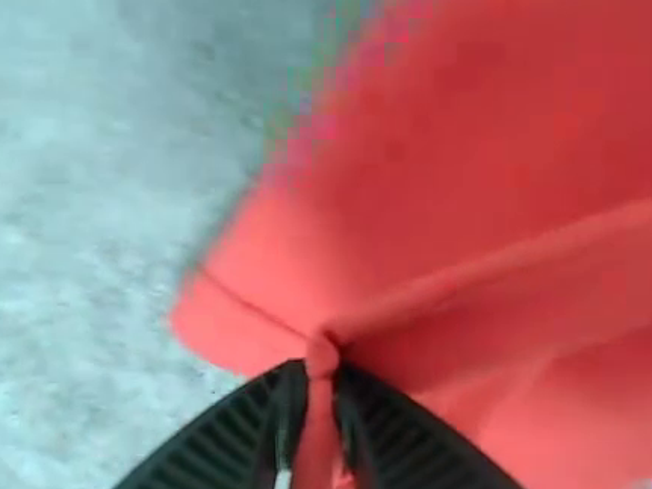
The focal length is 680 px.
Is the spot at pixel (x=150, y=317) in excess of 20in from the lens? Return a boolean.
false
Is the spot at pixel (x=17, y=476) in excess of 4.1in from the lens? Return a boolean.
true
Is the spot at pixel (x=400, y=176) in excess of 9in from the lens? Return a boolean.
false
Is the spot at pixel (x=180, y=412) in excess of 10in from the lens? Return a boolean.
false
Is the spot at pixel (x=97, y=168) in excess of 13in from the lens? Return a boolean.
false
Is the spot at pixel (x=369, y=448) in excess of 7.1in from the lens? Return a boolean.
false
